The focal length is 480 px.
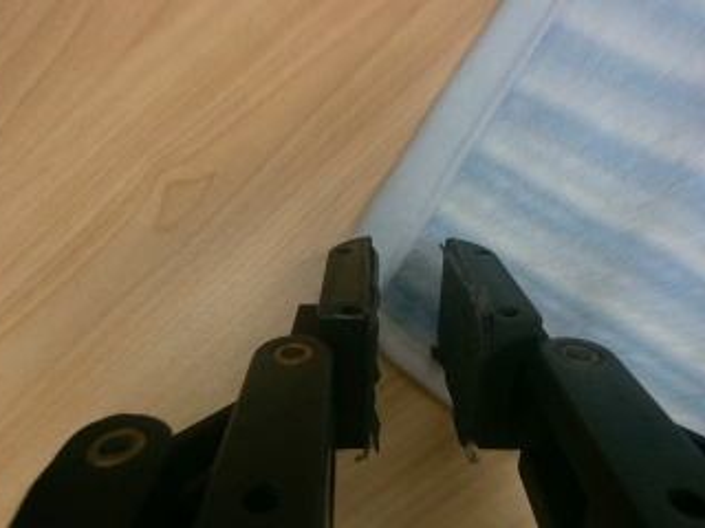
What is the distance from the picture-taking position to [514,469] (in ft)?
0.354

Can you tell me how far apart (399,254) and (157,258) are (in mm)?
70

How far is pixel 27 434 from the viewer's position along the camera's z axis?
0.133 meters

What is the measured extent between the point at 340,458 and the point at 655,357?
0.076m

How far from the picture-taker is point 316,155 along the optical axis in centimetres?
12.7

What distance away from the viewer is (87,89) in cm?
14.4

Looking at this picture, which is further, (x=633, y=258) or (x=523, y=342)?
(x=633, y=258)

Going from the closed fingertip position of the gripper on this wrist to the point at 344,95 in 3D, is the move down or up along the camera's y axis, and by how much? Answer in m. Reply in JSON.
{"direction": "up", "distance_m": 0.051}

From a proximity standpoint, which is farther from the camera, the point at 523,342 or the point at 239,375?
the point at 239,375

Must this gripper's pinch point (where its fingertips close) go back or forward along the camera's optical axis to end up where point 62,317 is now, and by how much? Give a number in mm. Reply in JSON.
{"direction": "forward", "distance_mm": 23}

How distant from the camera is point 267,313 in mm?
124

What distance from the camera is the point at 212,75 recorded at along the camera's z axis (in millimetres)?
136

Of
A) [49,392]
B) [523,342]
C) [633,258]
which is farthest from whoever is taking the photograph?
[49,392]

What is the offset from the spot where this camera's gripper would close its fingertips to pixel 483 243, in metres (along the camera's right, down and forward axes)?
(0.019, -0.012, 0.003)

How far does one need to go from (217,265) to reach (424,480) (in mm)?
75

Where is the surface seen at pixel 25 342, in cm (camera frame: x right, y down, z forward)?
(-9.3, 2.2, 13.7)

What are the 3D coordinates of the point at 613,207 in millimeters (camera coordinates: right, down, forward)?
(61, -13, 110)

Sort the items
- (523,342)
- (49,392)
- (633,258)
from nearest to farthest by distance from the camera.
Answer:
(523,342) < (633,258) < (49,392)

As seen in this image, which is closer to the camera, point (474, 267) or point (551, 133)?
point (474, 267)

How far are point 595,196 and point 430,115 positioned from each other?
45 mm

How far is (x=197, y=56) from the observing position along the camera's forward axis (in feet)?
0.451

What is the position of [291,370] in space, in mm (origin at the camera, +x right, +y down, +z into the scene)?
(-9, 15, 69)

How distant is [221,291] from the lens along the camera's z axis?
127 millimetres

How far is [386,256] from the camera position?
105 millimetres

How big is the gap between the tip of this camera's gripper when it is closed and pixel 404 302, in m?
0.013

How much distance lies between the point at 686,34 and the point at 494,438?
0.349ft

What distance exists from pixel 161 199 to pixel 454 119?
83mm
